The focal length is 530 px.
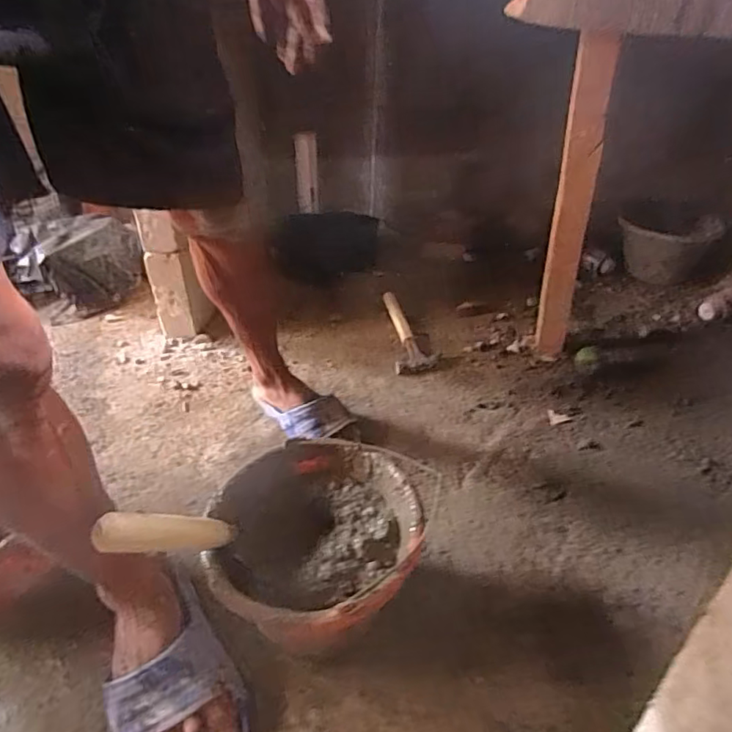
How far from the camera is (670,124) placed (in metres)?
1.317

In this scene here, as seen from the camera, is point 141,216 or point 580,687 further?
point 141,216

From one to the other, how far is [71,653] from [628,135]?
1.603 meters

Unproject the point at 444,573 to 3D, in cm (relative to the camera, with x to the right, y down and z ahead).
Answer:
(11.2, 28.3, 74.4)

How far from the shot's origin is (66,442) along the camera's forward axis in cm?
47.3

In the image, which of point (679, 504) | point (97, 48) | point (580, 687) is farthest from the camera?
point (679, 504)

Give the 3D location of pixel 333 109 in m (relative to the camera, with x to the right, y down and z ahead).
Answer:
(-0.087, -0.737, 1.495)

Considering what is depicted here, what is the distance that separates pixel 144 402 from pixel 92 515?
558mm

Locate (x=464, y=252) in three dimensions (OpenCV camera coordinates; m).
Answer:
(0.302, -0.344, 1.563)

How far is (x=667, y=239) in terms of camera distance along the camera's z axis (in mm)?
1344

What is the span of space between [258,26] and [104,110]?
20.5cm

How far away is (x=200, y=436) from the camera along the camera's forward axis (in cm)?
96.3

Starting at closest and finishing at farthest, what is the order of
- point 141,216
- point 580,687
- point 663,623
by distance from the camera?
point 580,687 < point 663,623 < point 141,216

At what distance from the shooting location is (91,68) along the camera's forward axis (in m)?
0.488

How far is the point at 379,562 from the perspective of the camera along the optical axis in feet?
2.083

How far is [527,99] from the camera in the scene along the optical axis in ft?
4.097

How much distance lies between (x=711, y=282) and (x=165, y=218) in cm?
129.2

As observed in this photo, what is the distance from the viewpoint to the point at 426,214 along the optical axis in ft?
5.182

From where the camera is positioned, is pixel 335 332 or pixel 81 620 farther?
pixel 335 332

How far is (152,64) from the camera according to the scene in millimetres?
510

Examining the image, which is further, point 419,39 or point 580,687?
point 419,39

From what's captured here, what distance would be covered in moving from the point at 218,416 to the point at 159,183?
0.527m

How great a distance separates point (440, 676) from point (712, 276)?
1187 mm
